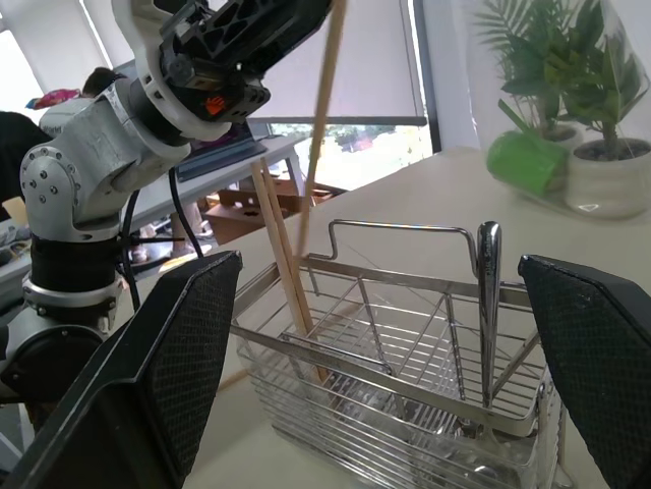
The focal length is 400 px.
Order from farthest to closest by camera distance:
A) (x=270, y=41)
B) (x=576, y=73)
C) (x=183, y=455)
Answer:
(x=576, y=73), (x=270, y=41), (x=183, y=455)

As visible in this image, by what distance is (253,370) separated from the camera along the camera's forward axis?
0.290 metres

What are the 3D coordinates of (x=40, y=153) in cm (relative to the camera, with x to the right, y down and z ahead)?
(-17.3, -5.6, 24.6)

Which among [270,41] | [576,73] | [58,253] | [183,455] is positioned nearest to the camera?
[183,455]

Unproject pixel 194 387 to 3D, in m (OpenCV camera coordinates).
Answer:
(-0.022, 0.026, 0.071)

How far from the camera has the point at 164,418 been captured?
0.201 ft

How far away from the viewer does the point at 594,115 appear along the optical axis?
47.4 centimetres

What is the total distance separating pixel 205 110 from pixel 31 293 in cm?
18.4

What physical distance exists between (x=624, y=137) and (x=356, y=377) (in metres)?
0.500

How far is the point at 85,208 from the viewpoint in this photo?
0.253m

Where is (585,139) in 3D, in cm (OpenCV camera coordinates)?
(32.8, -12.9, 49.0)

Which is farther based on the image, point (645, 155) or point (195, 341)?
point (645, 155)

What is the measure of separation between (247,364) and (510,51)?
0.493 meters

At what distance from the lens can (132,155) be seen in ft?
0.760

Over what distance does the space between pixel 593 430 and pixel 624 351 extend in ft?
0.060

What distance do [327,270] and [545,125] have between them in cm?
39.8

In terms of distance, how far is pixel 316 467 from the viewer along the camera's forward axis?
0.998 ft

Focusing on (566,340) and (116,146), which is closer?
(566,340)

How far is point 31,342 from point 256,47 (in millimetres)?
240

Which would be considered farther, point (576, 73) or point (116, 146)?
point (576, 73)

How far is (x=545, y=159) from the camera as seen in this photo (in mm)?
526

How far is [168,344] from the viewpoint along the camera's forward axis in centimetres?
6.2

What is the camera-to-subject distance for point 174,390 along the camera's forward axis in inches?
2.53
